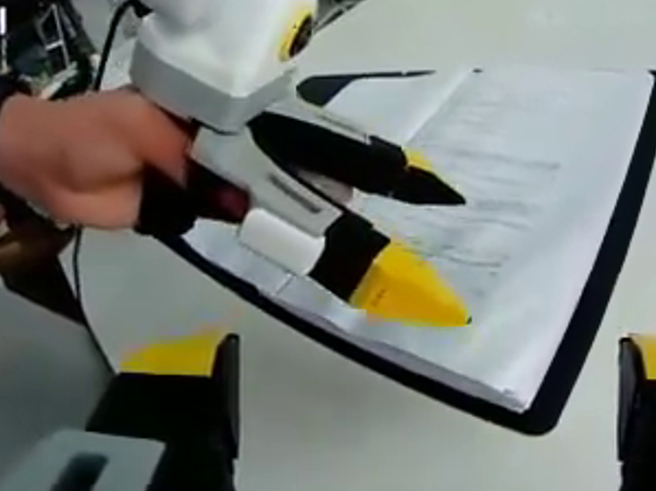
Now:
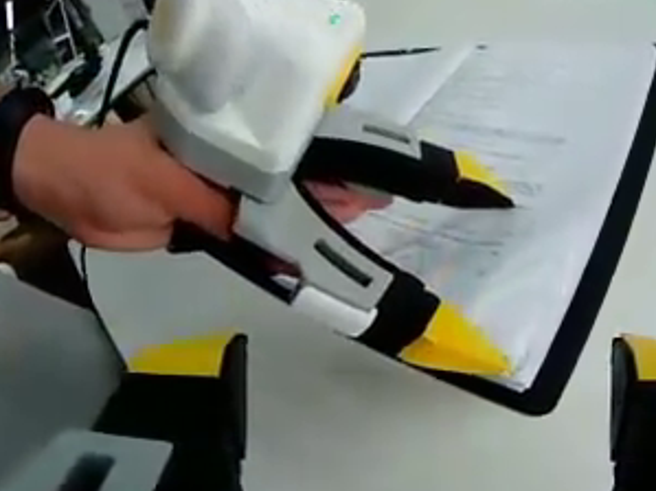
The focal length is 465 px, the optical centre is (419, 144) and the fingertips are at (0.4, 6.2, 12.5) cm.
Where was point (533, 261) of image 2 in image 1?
[531, 283]
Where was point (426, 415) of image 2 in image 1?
[425, 434]
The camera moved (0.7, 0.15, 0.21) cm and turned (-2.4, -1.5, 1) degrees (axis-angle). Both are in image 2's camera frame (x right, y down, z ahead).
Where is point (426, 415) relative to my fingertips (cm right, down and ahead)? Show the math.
Match in image 1: (425, 434)
Lens distortion: large, but it mostly cancels out here
Without the rotation = (425, 434) rotated by (2.4, 1.5, -1) degrees = (442, 408)
Shift in x = 442 − 426 = 16 px
Pixels from centre = 442 − 419 = 23 px
Depth = (focal length × move right − pixels from centre × move ahead) / shift = (465 × 0.7 − 23 × 0.21) / 16 = (325.5 − 4.83) / 16 = 320.67 / 16 = 20.0 cm
Right of the camera ≈ 0.4 cm
Down from the camera ≈ 13.2 cm
Offset = (right, down, depth) − fingertips = (0.4, 13.2, 20.0) − (0.4, 6.2, 12.5) = (0.0, 7.0, 7.5) cm
Between the fingers? no
